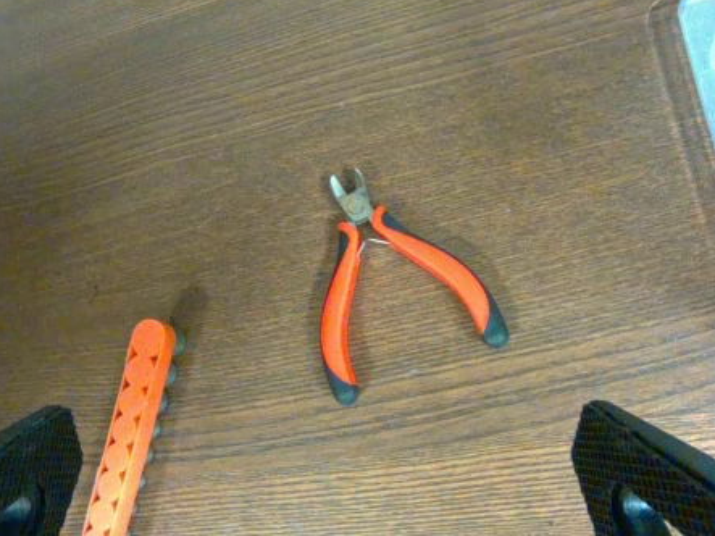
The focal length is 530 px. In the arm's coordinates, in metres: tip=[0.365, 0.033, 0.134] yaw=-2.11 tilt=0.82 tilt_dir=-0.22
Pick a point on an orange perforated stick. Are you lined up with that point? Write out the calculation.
Orange perforated stick: pixel (158, 341)
Where the gripper would land if it went straight down: (432, 423)
Offset right in the image ≈ -0.125 m
Offset up in the image ≈ 0.036 m
Image right, in the arm's axes = (cos(yaw), sin(yaw)) = (cos(-2.11), sin(-2.11)) = (-0.513, -0.858)
Image up, in the arm's axes = (-sin(yaw), cos(yaw)) = (0.858, -0.513)
Move = offset right · image right + offset up · image up = -0.125 · (-0.513, -0.858) + 0.036 · (0.858, -0.513) = (0.095, 0.089) m
Goal = tip + move = (0.365, 0.033) + (0.095, 0.089) = (0.460, 0.122) m
Distance to move = √(0.095² + 0.089²) = 0.130 m
Lined up (within 0.02 m)? 0.130 ≥ 0.02, so no
